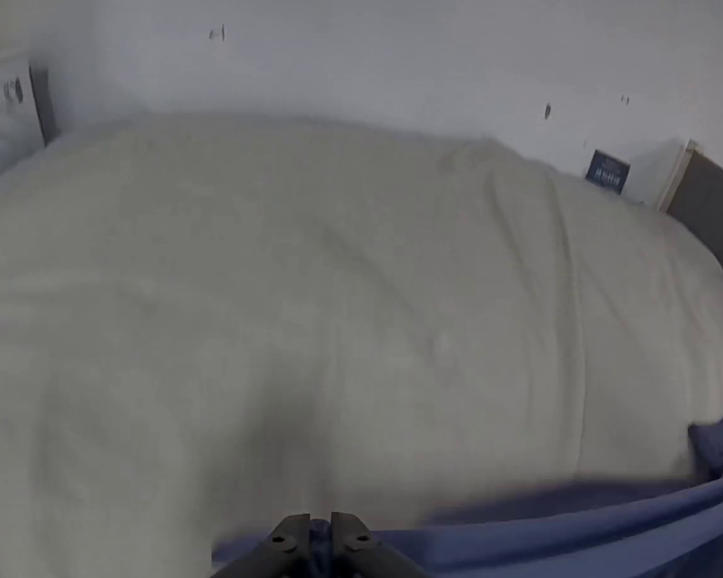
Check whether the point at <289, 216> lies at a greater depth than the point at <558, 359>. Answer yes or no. yes
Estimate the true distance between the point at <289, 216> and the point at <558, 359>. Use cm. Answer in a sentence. The point at <558, 359> lies at a distance from the point at <289, 216> of about 34.7 cm.
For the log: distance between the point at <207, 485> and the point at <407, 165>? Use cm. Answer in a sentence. The vector from the point at <207, 485> to the point at <407, 165> has a length of 63.7 cm.
